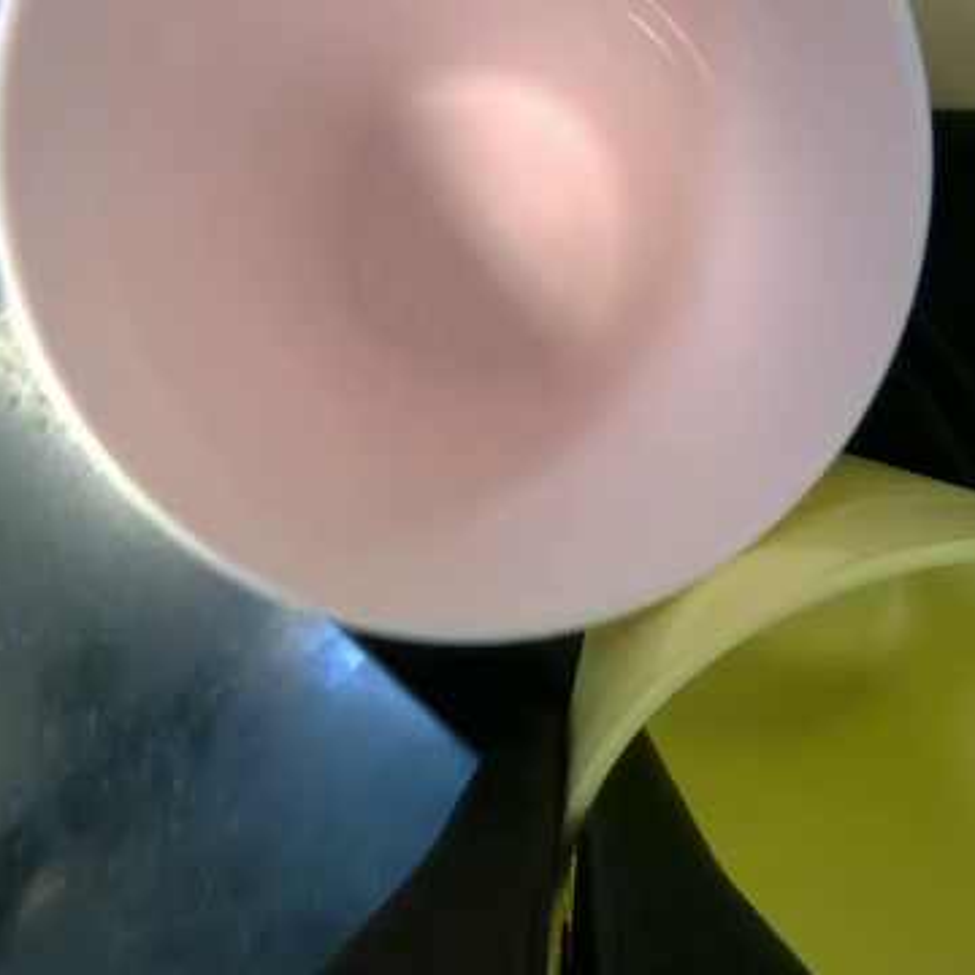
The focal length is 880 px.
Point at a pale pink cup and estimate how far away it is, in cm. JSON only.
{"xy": [461, 258], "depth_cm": 13.6}
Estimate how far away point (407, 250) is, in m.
0.135
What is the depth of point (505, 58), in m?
0.129
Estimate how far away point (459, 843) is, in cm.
6.9
